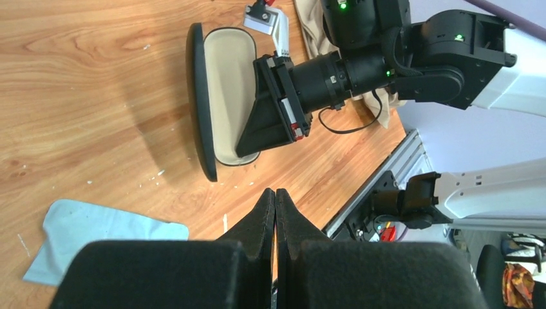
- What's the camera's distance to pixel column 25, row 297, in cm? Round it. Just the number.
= 24
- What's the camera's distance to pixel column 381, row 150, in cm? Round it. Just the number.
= 63
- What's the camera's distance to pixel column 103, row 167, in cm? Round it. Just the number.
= 29
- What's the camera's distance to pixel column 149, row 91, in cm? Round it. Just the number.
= 33
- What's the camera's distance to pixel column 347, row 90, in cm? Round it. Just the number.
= 30
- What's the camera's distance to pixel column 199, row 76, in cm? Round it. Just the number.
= 25
